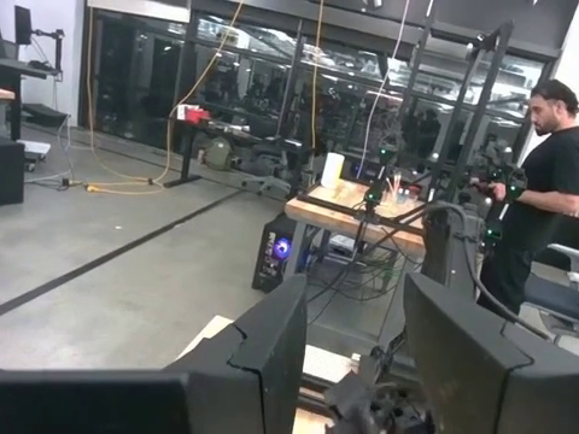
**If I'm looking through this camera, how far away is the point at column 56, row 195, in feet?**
about 12 feet

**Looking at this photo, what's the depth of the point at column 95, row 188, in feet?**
about 13 feet

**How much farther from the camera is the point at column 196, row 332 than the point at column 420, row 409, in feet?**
about 6 feet

